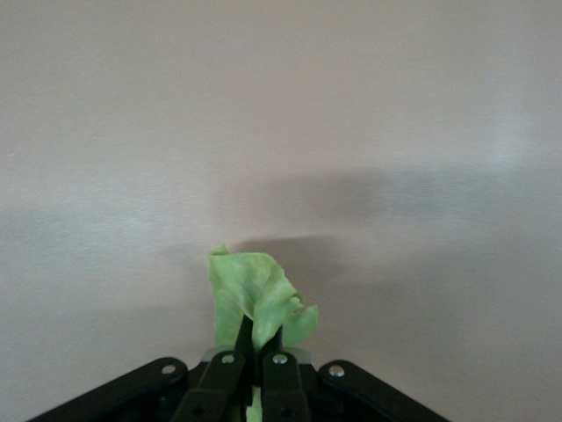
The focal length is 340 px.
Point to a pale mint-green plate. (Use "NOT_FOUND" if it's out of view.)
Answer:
NOT_FOUND
At which pixel can you see the crinkled green lettuce leaf, and how far away, in inches? (Use "NOT_FOUND" if it's out of view.)
Answer:
(255, 300), 6 inches
Going by depth from the camera, is point (210, 74) the nearer one relative to point (165, 388)? (Y/N)
Answer:
N
